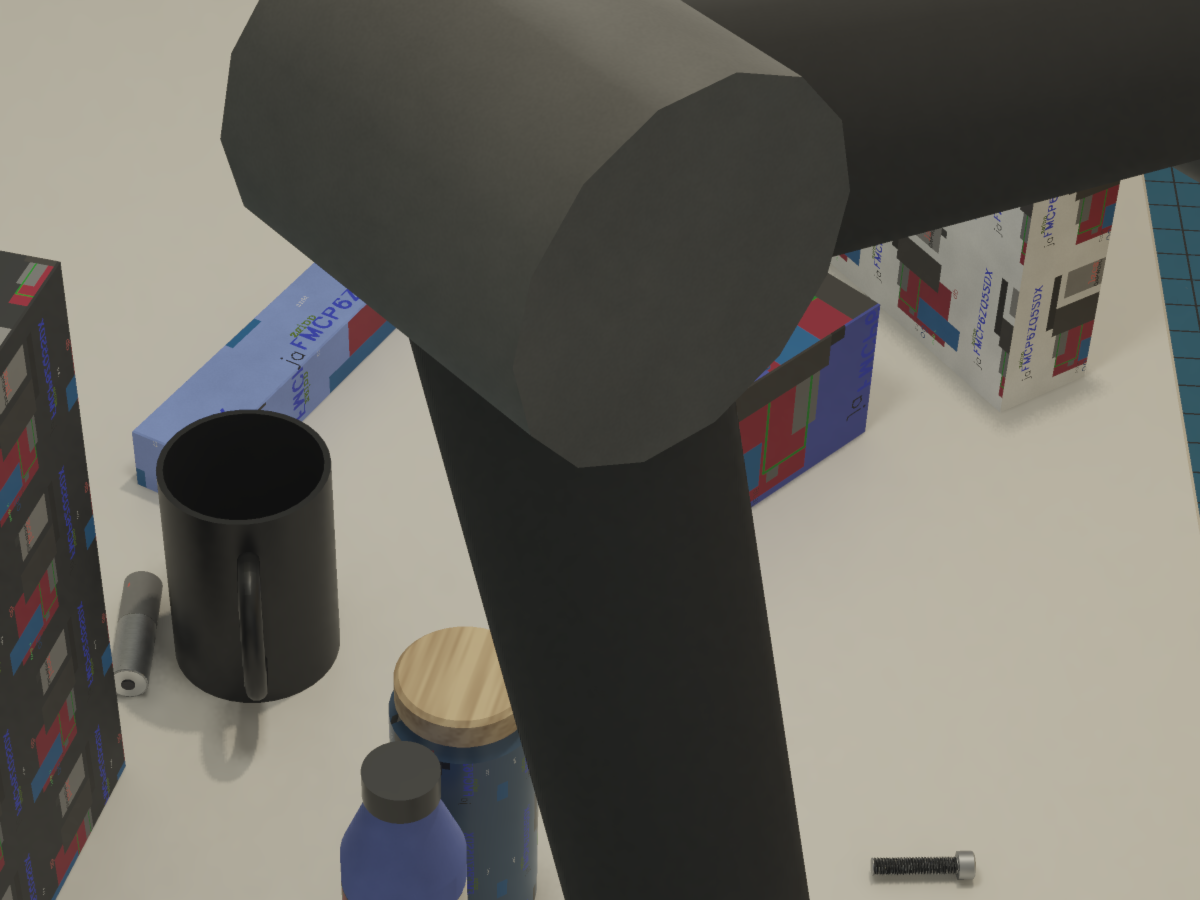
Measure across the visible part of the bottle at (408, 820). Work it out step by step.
Actual size ≈ 3.9 cm
Opposite edges: (352, 820), (454, 820)
Apparent size = 454 − 352 = 102 px
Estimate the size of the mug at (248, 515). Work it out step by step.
Actual size ≈ 13.2 cm
Opposite edges: (237, 410), (268, 701)
Apparent size = √((268 − 237)² + (701 − 410)²) = 293 px
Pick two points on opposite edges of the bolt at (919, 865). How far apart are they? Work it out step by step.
Actual size ≈ 4.5 cm
Opposite edges: (870, 865), (975, 865)
Apparent size = 975 − 870 = 105 px
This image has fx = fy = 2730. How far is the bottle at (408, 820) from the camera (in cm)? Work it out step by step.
Distance from the camera = focal length × actual size / apparent size = 2730 × 3.9 / 102 = 104.4 cm
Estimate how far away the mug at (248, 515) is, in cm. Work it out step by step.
Distance from the camera = focal length × actual size / apparent size = 2730 × 13.2 / 293 = 123.0 cm
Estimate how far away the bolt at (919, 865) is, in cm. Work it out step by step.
Distance from the camera = focal length × actual size / apparent size = 2730 × 4.5 / 105 = 117.0 cm
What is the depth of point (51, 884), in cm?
115.2
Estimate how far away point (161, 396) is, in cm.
141.2
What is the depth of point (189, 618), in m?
1.23
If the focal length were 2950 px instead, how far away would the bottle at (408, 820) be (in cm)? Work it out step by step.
Distance from the camera = focal length × actual size / apparent size = 2950 × 3.9 / 102 = 112.8 cm
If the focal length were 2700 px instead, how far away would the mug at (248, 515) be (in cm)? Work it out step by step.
Distance from the camera = focal length × actual size / apparent size = 2700 × 13.2 / 293 = 121.6 cm
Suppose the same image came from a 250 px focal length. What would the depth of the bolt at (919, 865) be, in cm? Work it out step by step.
Distance from the camera = focal length × actual size / apparent size = 250 × 4.5 / 105 = 10.7 cm
